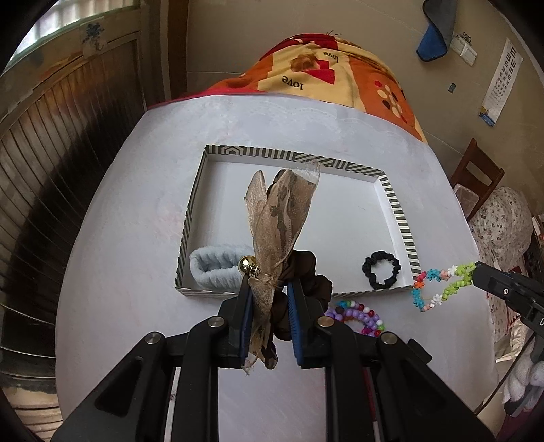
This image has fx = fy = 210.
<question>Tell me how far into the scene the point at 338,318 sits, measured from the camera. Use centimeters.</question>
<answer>22.2</answer>
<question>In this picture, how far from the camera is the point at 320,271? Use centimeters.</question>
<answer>26.7</answer>
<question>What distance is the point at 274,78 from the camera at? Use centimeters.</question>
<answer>38.5</answer>
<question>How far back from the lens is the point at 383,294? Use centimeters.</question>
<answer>26.1</answer>
